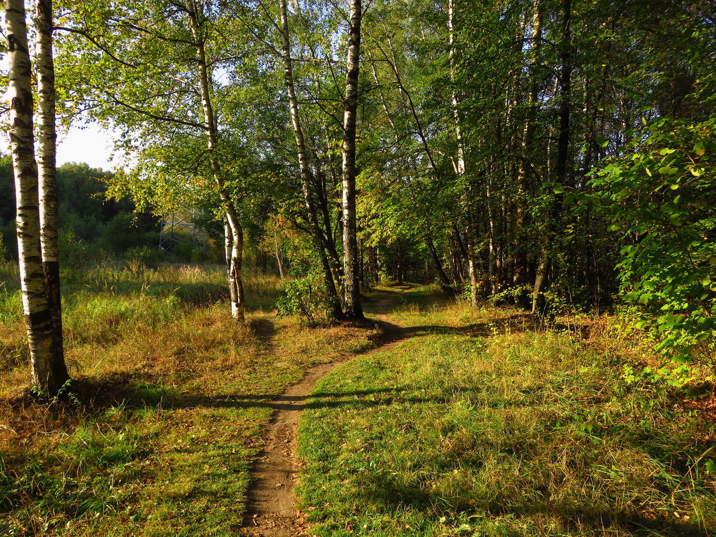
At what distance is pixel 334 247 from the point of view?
1352cm

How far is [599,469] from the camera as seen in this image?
3.18 m

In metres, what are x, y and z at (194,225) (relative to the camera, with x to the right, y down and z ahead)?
(-18.44, -4.83, 33.09)

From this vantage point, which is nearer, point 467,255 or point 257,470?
point 257,470

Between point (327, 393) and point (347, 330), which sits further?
point (347, 330)

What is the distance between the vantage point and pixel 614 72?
27.8 feet

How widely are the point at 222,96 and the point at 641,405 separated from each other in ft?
50.4

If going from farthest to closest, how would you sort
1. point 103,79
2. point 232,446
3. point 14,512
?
point 103,79
point 232,446
point 14,512

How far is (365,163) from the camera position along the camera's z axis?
522 inches

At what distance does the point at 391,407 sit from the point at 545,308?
649 centimetres

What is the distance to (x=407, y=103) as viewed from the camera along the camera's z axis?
52.3 ft

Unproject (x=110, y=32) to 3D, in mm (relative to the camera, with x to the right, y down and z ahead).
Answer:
(-6033, -5747, 7164)

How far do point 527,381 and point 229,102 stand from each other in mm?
14423

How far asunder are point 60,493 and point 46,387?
2263 millimetres

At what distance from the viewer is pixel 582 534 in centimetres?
251

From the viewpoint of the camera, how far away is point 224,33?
975cm

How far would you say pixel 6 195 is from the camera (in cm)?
3662

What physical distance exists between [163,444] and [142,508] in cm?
118

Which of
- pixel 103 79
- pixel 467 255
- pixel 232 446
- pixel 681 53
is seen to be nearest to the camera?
pixel 232 446

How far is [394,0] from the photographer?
16594 millimetres

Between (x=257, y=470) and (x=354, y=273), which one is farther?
(x=354, y=273)

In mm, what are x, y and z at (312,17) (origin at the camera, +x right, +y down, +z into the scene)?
(-2362, -12899, 15133)

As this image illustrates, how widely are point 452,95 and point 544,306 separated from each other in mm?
8141
